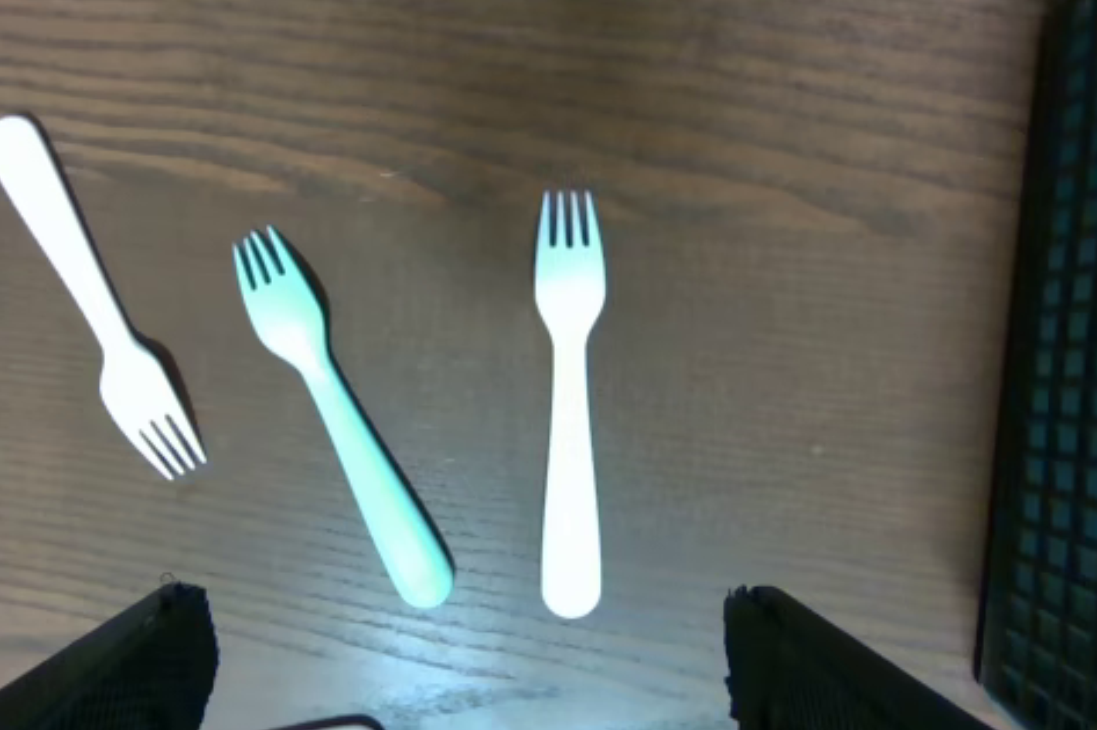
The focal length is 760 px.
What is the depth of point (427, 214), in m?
0.293
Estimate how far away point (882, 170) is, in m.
0.283
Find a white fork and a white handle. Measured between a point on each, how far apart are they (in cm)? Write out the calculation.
White fork: pixel (571, 251), depth ~ 27.9 cm
White handle: pixel (28, 174), depth ~ 29.9 cm
Gap across the image ~ 21.6 cm
Depth gap = 29.9 - 27.9 = 2.0 cm
Straight-line distance = sqrt(gap across the image**2 + depth gap**2) = sqrt(21.6**2 + 2.0**2) = 21.7 cm
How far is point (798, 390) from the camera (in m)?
0.283
